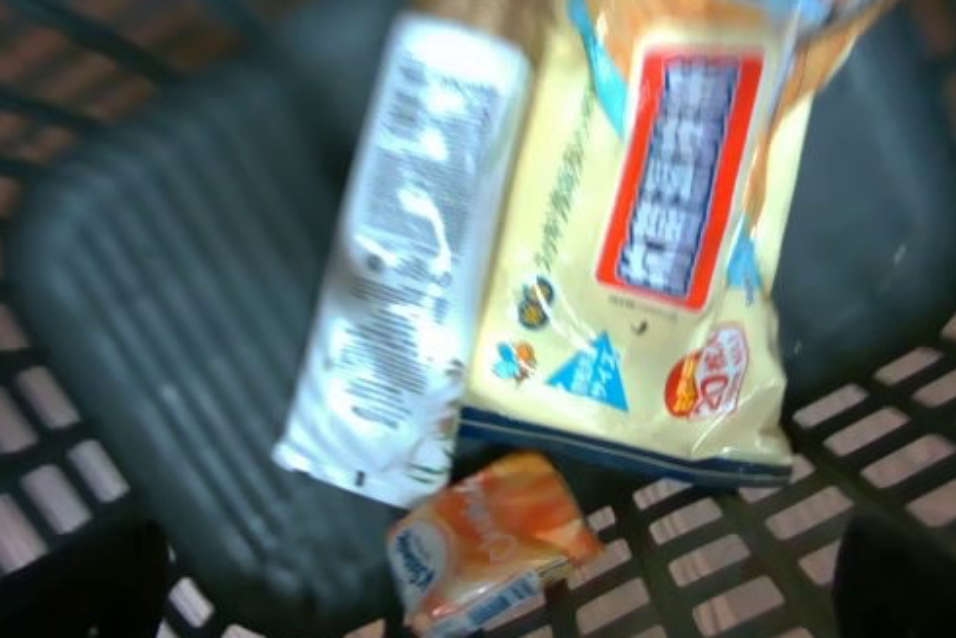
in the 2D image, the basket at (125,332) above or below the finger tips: Above
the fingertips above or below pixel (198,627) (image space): Above
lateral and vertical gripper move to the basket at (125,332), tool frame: Left by 16 centimeters and down by 5 centimeters
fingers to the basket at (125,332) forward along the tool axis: 17 centimeters
